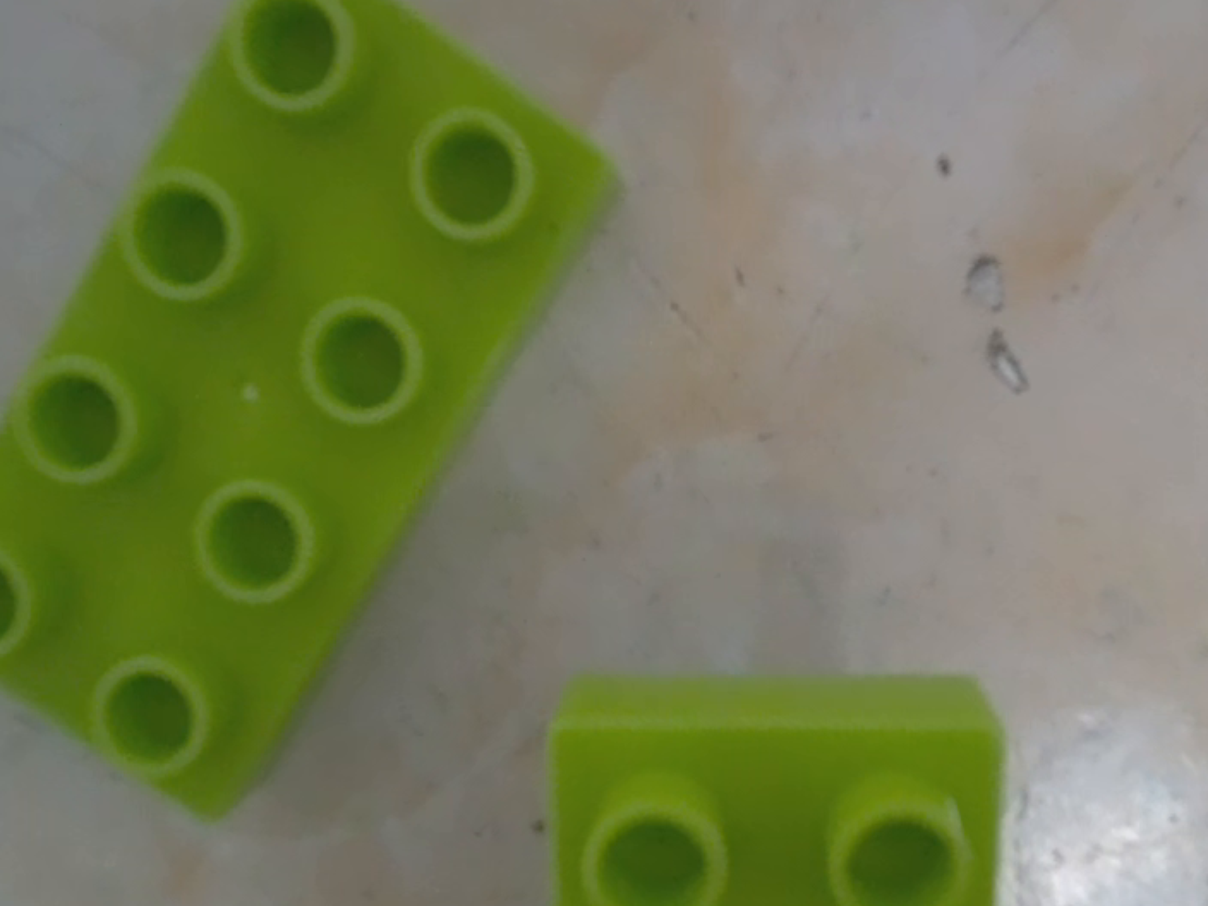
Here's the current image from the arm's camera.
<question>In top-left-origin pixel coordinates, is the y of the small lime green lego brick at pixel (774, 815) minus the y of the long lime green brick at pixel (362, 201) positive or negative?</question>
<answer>positive</answer>
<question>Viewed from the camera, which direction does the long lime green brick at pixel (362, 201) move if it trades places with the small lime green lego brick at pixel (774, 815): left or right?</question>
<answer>right</answer>
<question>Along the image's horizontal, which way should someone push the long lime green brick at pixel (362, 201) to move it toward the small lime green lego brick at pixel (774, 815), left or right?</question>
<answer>right</answer>
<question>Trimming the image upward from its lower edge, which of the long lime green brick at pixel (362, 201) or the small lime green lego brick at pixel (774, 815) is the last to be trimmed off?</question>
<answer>the long lime green brick</answer>
